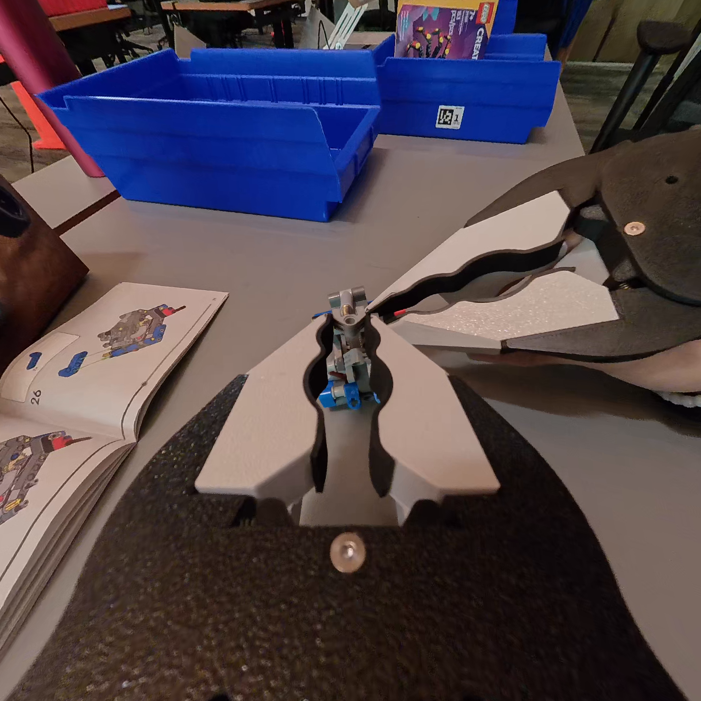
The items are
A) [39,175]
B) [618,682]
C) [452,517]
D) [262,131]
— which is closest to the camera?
[618,682]

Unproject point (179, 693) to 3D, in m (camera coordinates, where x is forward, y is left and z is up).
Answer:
(0.037, 0.021, -0.043)

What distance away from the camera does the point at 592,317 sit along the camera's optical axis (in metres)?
0.112

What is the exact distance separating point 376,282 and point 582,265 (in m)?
0.153

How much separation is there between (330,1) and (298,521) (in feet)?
17.734

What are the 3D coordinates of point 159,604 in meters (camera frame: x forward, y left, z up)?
(0.044, 0.029, -0.038)

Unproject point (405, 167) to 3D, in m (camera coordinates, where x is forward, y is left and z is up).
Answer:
(0.394, -0.073, 0.245)

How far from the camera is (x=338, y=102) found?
0.387 m

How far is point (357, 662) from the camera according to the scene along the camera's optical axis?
0.039m

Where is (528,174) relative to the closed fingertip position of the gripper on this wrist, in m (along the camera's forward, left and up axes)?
(0.221, -0.226, 0.209)

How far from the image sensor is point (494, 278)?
160 millimetres

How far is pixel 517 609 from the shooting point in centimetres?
4.4

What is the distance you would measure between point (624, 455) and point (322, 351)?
18.4cm

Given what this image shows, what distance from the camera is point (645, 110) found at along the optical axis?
1195 millimetres

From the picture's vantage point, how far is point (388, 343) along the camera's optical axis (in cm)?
11.3

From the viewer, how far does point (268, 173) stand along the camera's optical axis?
284 mm

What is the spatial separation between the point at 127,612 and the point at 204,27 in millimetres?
3640

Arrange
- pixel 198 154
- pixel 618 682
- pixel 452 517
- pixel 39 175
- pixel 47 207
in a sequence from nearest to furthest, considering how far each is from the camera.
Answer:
pixel 618 682
pixel 452 517
pixel 198 154
pixel 47 207
pixel 39 175

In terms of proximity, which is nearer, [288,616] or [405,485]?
[288,616]

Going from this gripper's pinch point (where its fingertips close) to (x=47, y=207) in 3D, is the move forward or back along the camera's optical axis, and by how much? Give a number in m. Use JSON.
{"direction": "forward", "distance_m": 0.203}

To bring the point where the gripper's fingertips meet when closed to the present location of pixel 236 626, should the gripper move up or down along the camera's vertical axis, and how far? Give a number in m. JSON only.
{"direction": "down", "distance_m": 0.054}

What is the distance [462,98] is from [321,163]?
36.7 centimetres

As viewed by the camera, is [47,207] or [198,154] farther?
[47,207]

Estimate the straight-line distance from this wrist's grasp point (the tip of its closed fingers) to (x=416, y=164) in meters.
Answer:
0.351

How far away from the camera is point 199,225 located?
1.065 ft

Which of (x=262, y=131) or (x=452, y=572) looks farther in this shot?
(x=262, y=131)

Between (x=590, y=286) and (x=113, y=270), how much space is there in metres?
0.364
